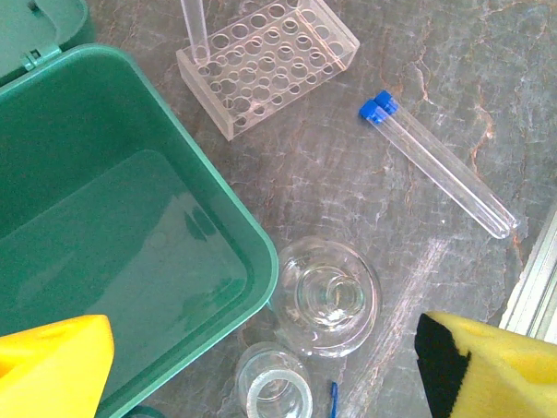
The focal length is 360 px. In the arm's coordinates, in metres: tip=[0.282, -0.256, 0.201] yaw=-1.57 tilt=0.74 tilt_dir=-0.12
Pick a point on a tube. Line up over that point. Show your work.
Tube: pixel (191, 17)
Where the gripper would land: (247, 321)
Error right in the image ≈ -0.036 m
Error up in the image ≈ 0.195 m
Image right, in the arm's axes = (cos(yaw), sin(yaw)) = (cos(-1.57), sin(-1.57)) = (0.001, -1.000)
Image up, in the arm's axes = (-sin(yaw), cos(yaw)) = (1.000, 0.001)
Move = error right · image right + error up · image up = -0.036 · (0.001, -1.000) + 0.195 · (1.000, 0.001) = (0.195, 0.036) m
Goal = tip + move = (0.282, -0.256) + (0.195, 0.036) = (0.477, -0.220) m
Length of the move = √(0.195² + 0.036²) = 0.198 m
Lined up before moving (within 0.02 m)? 0.198 ≥ 0.02, so no
